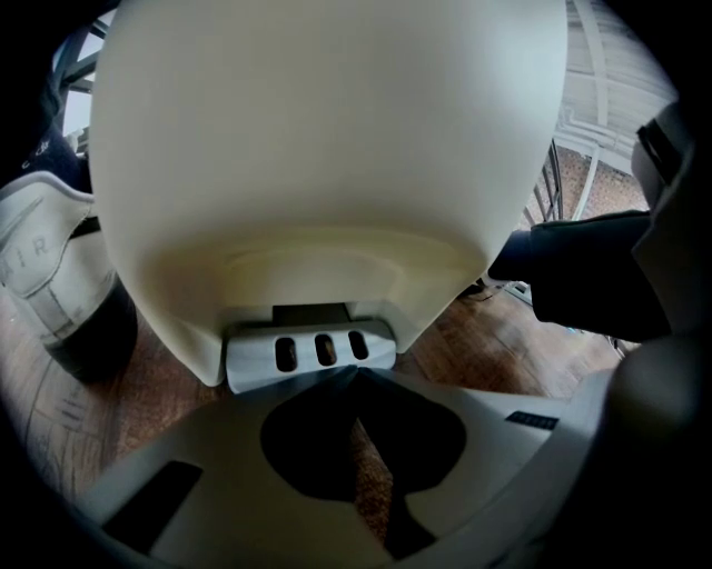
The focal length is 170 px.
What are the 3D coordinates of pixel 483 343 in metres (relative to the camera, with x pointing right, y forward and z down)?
(0.173, 0.189, 0.083)

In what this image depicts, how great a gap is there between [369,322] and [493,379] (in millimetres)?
165

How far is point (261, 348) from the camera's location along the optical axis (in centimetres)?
10.2

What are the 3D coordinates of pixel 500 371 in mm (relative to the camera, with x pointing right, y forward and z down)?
(176, 154, 109)

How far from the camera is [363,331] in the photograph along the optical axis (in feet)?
0.402

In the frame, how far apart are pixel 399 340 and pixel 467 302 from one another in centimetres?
21.6

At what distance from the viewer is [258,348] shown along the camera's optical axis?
101 millimetres

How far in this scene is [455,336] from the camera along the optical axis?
18.8cm

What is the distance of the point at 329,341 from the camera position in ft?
0.382

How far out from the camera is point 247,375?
0.094 meters

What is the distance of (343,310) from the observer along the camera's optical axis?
138 mm

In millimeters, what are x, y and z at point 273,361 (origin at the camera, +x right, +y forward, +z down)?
(-56, 101, 53)

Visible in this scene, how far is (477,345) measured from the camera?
0.605 feet

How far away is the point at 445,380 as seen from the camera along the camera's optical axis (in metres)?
0.139

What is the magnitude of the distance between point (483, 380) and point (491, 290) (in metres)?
0.340
